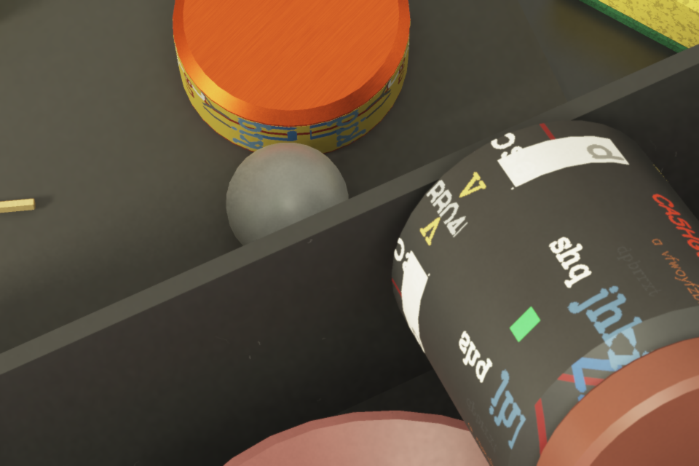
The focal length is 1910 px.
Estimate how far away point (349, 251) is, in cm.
52.5
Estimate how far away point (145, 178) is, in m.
0.694
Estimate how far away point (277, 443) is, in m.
0.556
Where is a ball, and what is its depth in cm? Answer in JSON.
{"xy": [281, 189], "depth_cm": 64.5}
